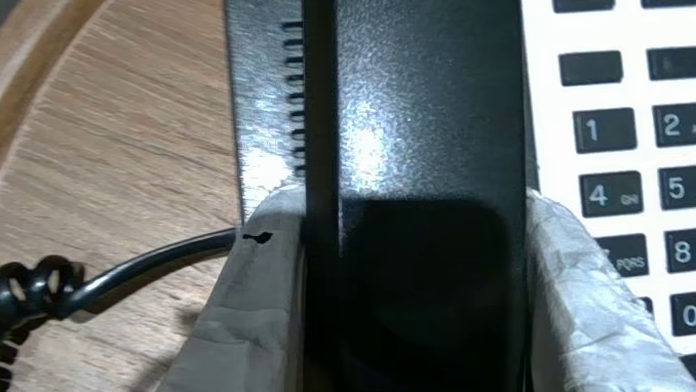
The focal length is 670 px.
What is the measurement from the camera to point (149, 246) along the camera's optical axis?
7.07 inches

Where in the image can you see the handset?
(411, 120)

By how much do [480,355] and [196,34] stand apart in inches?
5.22

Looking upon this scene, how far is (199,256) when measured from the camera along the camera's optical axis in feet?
0.592

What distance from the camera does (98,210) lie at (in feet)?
0.585

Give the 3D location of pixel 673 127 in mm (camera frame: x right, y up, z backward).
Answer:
(79, 16, -161)

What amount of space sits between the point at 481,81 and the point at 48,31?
0.136m

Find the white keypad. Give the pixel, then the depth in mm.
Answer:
[677, 171], 160 mm

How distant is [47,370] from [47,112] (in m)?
0.068

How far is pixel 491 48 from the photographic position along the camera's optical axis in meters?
0.097

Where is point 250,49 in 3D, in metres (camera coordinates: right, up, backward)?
(-0.020, 0.031, -0.147)

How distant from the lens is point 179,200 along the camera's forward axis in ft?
0.599

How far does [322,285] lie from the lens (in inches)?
3.68

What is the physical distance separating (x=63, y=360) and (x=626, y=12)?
0.545 feet

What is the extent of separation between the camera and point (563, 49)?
158 mm

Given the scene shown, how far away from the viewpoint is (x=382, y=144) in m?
0.093
